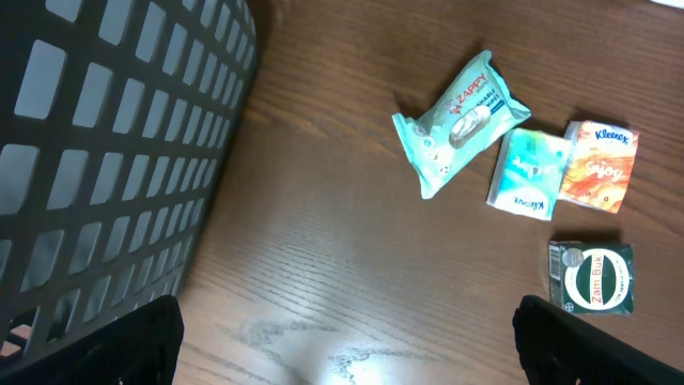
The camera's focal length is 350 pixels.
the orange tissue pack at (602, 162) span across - 2.0 inches
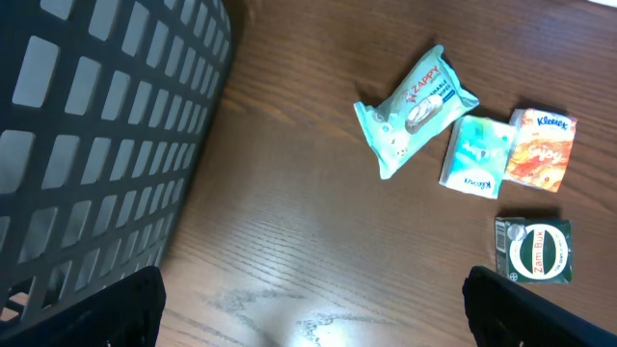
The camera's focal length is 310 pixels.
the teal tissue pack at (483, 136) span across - 2.2 inches
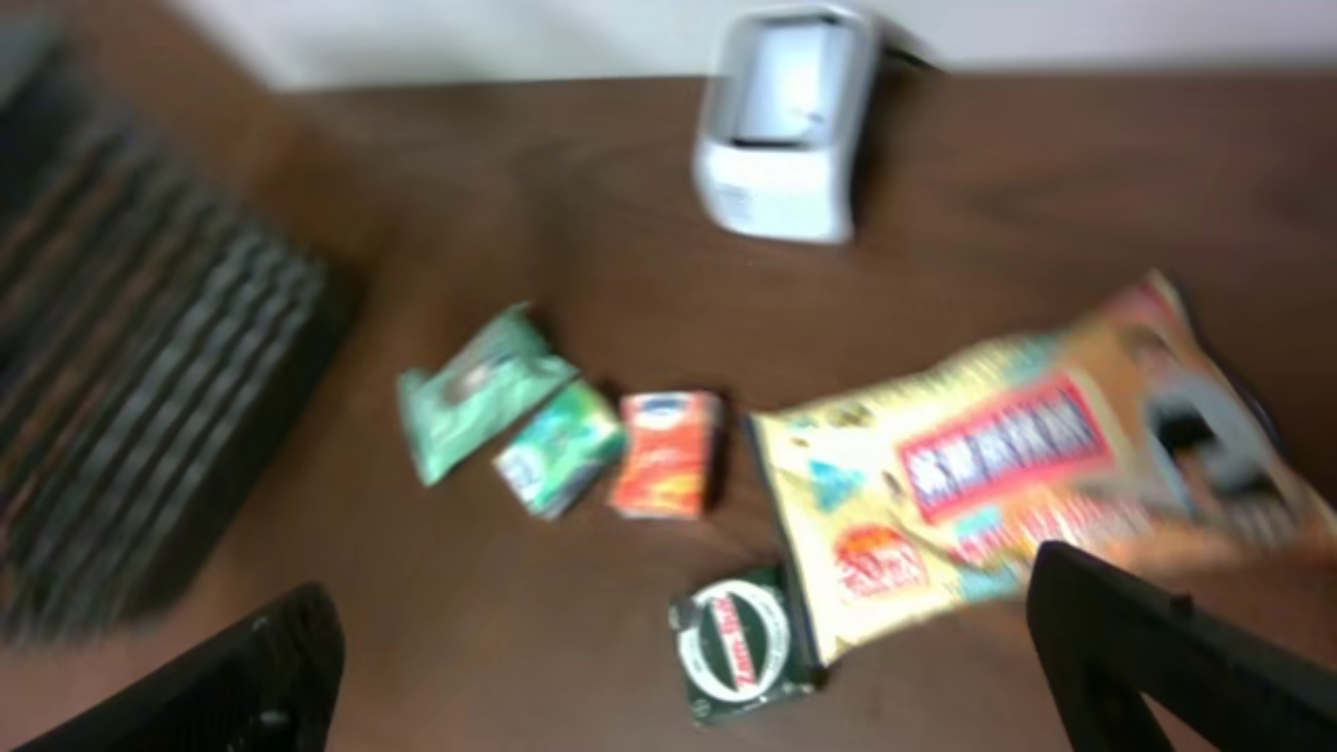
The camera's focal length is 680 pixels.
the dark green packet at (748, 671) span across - 2.3 inches
